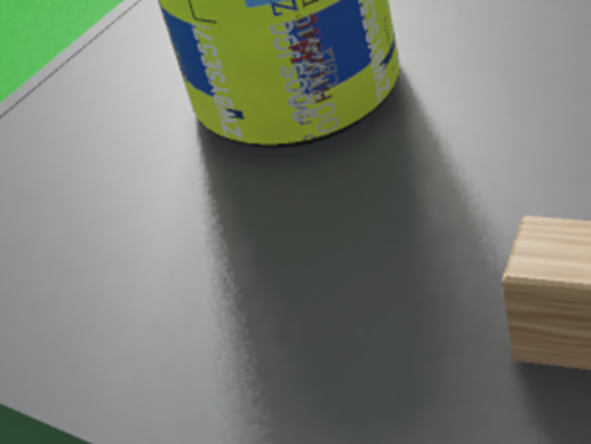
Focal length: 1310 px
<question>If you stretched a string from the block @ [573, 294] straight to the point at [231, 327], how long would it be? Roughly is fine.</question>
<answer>11 cm</answer>
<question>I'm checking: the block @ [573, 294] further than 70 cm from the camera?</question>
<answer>No</answer>
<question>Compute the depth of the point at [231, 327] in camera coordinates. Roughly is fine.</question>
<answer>38 cm</answer>
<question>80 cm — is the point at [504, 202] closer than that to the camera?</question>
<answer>Yes</answer>
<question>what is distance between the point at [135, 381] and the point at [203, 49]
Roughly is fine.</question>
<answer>11 cm</answer>
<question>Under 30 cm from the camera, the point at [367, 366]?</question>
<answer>No</answer>
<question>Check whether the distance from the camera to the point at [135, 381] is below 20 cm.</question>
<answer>No</answer>
